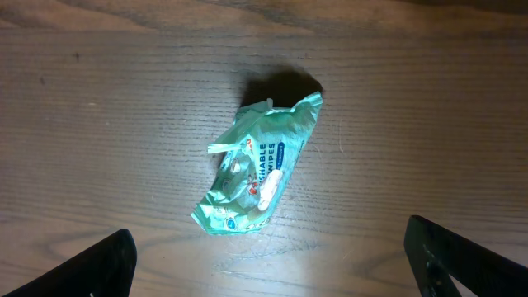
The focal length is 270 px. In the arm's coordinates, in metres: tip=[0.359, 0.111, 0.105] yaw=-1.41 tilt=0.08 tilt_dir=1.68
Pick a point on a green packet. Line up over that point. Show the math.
Green packet: at (262, 141)
Where the gripper would land: (271, 157)
Offset right in the picture ≈ -0.005 m
Offset up in the picture ≈ 0.010 m
Picture right, in the arm's axes = (cos(yaw), sin(yaw)) = (cos(-1.41), sin(-1.41)) = (0.160, -0.987)
Picture up, in the arm's axes = (-sin(yaw), cos(yaw)) = (0.987, 0.160)
Move = offset right * picture right + offset up * picture up = -0.005 * (0.160, -0.987) + 0.010 * (0.987, 0.160) = (0.009, 0.007) m
New position = tip + move = (0.359, 0.111) + (0.009, 0.007) = (0.368, 0.118) m
Length of the move = sqrt(0.009^2 + 0.007^2) = 0.011 m
Lined up already (within 0.02 m)? 0.011 < 0.02, so yes
